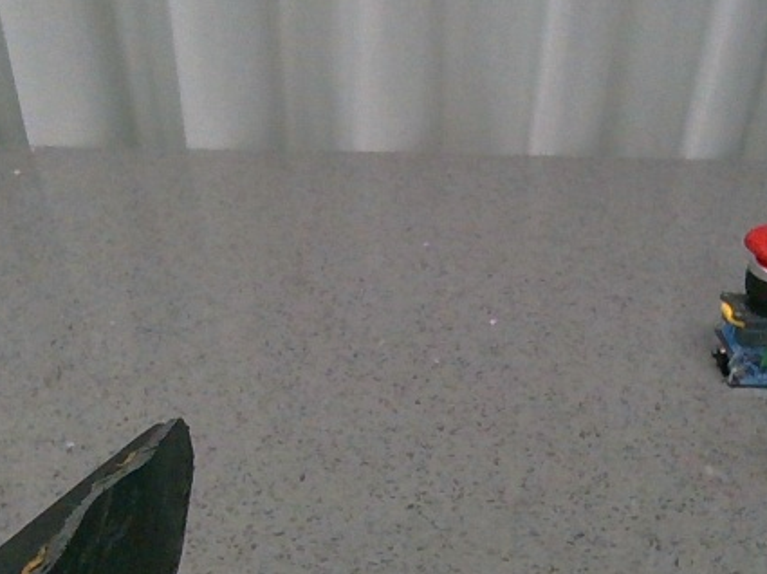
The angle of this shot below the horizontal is 30°.
